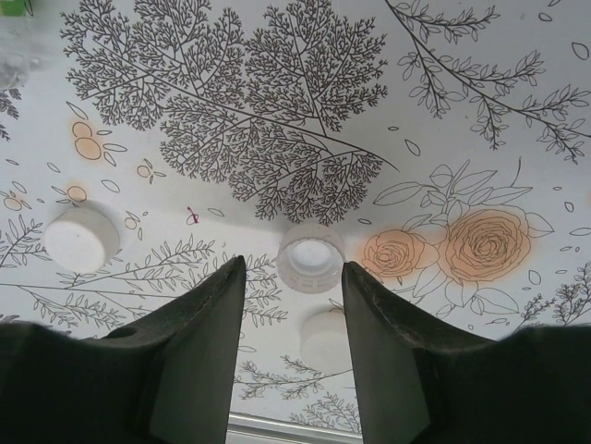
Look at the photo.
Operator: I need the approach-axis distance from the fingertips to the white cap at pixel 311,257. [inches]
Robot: 0.3in
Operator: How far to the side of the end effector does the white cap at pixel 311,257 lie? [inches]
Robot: Right by 0.3in
